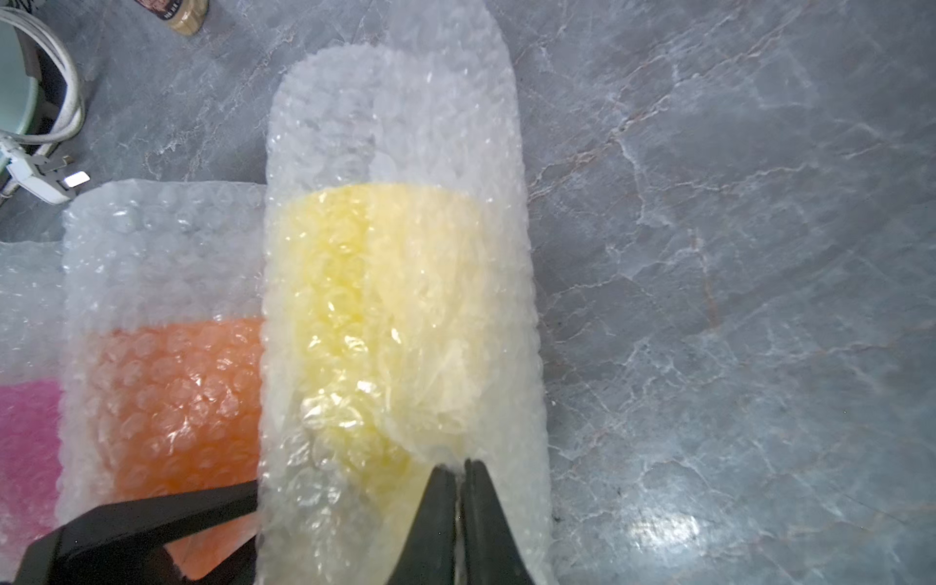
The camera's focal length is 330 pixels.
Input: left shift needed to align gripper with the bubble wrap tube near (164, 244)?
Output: Yes
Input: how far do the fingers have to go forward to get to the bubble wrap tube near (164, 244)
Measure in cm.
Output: 6.8 centimeters
